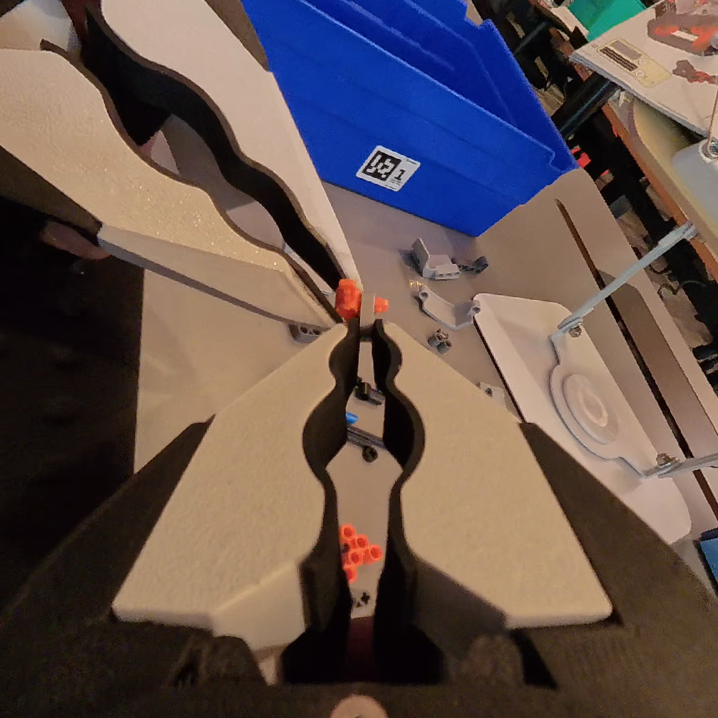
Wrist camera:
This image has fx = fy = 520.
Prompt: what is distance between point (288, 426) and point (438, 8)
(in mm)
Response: 527

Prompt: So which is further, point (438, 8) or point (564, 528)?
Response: point (438, 8)

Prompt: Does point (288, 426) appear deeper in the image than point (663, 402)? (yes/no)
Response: no

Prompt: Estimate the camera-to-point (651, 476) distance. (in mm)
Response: 406

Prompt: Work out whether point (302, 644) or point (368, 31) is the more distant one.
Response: point (368, 31)

